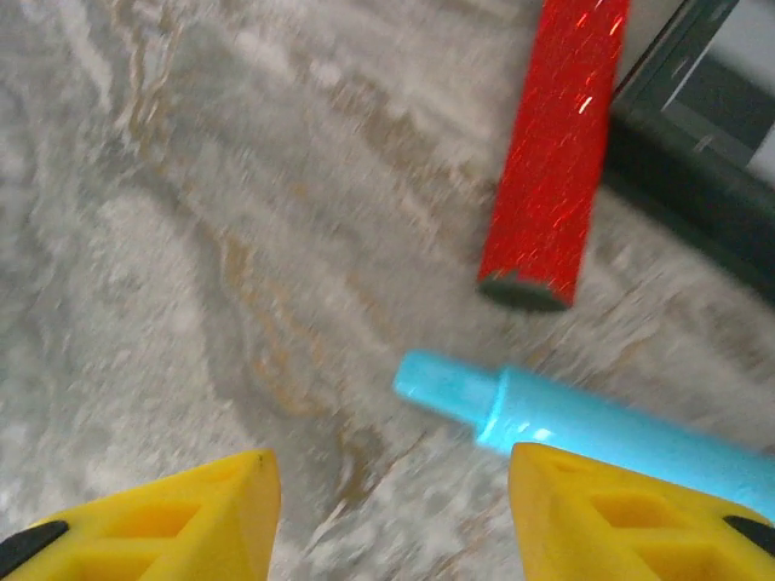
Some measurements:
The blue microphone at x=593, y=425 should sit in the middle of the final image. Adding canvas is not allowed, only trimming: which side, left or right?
Left
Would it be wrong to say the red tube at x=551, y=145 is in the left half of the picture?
Yes
